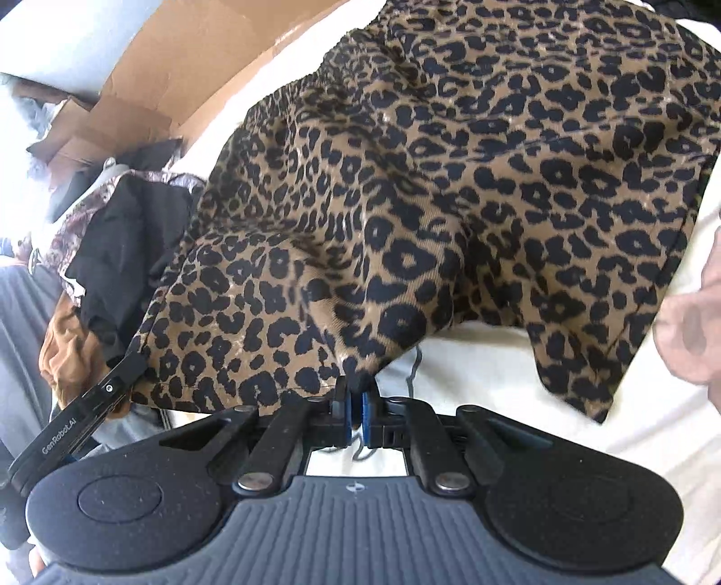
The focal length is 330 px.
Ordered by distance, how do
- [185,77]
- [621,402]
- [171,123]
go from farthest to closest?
1. [171,123]
2. [185,77]
3. [621,402]

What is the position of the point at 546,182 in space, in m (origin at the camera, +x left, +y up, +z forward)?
(-0.129, 0.084, 0.191)

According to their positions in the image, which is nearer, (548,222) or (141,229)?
(548,222)

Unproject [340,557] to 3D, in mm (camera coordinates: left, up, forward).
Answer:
(2, -37, 39)

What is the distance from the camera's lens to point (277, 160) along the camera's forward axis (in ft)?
1.06

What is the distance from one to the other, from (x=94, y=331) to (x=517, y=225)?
0.52 m

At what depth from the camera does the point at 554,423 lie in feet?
0.62

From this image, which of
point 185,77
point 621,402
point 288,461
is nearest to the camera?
point 288,461

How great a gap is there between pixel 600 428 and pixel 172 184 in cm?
56.1

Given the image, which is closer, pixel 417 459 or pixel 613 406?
pixel 417 459

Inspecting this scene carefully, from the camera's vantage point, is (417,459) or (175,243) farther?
(175,243)

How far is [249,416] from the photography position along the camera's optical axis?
83mm

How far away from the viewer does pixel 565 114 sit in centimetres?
18.4

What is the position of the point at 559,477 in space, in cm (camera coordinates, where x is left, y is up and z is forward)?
(-4.0, -3.4, 5.1)

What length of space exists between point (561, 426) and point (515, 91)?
251 millimetres

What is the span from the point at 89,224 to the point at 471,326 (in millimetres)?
596

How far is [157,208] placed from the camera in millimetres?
419

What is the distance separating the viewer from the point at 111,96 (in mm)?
417

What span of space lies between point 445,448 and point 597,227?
7.72 inches

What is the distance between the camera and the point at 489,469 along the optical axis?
0.201 ft

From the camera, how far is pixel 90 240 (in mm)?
420

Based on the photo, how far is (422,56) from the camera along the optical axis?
0.23 metres

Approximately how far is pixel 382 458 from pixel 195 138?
0.60m
